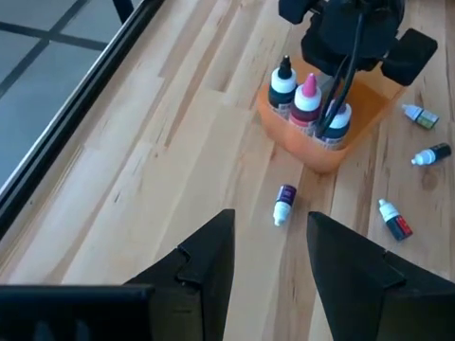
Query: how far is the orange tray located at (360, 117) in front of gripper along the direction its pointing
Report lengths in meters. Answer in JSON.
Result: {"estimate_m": 0.329}
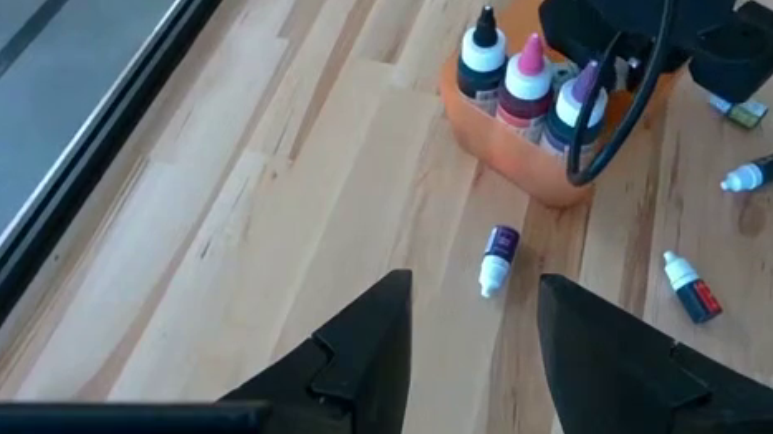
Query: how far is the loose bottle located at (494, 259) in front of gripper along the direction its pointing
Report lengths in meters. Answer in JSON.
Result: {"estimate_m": 0.221}
